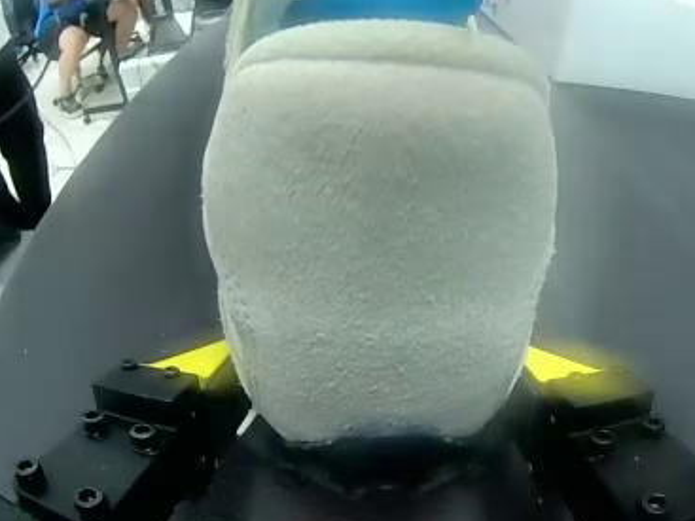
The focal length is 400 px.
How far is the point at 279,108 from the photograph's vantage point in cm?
6.0

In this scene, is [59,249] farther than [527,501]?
Yes

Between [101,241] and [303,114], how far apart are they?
174 mm

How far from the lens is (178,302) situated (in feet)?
0.520

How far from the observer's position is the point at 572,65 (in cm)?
26.5

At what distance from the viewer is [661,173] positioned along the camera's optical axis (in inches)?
7.80

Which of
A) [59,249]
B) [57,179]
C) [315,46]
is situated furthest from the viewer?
[57,179]

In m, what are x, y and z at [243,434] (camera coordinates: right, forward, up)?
(-0.035, 0.122, -0.059)

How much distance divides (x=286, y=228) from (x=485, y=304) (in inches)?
1.51

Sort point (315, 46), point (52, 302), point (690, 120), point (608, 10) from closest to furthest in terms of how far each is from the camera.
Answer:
point (315, 46) < point (52, 302) < point (608, 10) < point (690, 120)

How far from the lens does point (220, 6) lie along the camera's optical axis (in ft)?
6.250

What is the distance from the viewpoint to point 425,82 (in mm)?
58

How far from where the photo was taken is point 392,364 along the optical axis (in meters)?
0.074

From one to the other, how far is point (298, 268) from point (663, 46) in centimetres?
38.2

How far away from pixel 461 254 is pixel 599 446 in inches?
1.99

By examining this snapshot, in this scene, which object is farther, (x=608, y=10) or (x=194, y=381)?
(x=608, y=10)

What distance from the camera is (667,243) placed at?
0.162 m

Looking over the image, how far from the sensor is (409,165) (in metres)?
0.060

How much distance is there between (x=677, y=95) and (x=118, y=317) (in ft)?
1.576

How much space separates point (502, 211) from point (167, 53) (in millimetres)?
1998

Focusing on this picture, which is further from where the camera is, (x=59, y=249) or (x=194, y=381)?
(x=59, y=249)

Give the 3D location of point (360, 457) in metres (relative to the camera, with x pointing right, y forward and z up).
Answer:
(0.002, 0.089, -0.048)

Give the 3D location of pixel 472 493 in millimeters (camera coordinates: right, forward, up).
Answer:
(37, 106, -75)
